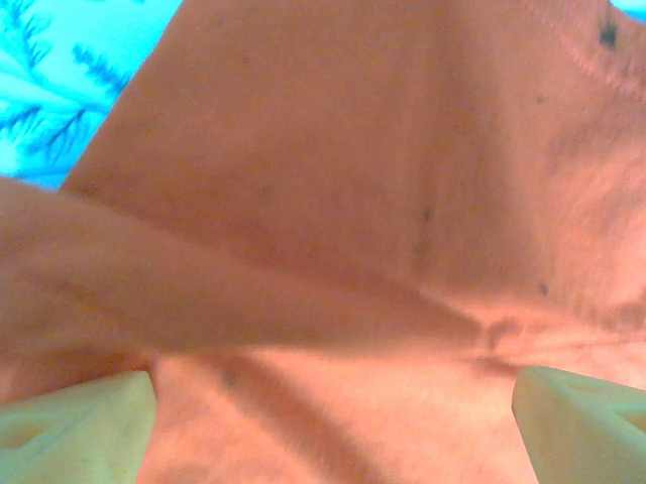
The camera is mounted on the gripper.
Should the hand be moved left or right to match up with the orange cloth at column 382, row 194?
Answer:
Right, I think.
Q: Based on the wrist camera image, which vertical direction must the end effector shift to point directly at the orange cloth?
Answer:
Up, in the image.
I'd like the distance from the camera to the orange cloth.
Answer:
I'd say 10.6cm.
